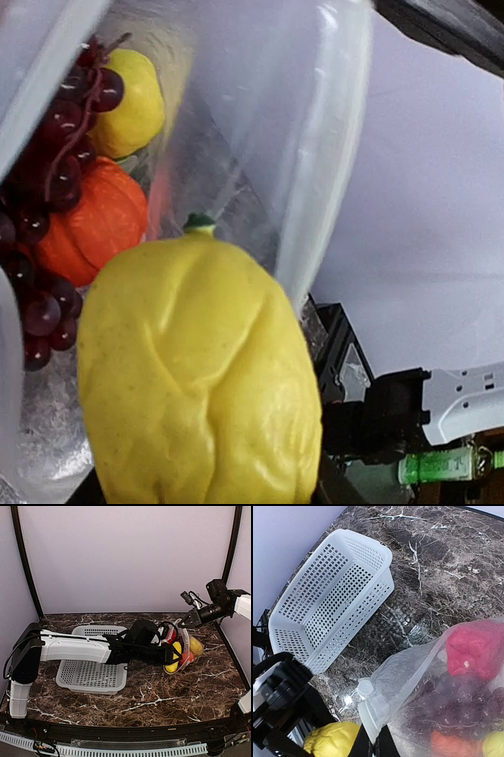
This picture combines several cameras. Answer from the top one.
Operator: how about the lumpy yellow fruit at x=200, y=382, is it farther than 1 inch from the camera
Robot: yes
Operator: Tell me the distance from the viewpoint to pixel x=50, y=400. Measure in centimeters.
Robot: About 19.3 centimeters from the camera.
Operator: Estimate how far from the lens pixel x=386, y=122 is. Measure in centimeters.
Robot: Depth: 42.6 centimeters.
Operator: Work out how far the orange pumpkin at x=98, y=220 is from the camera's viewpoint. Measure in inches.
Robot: It's roughly 6.5 inches from the lens.
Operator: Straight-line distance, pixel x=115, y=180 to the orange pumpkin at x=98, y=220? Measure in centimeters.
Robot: My estimate is 2.3 centimeters.
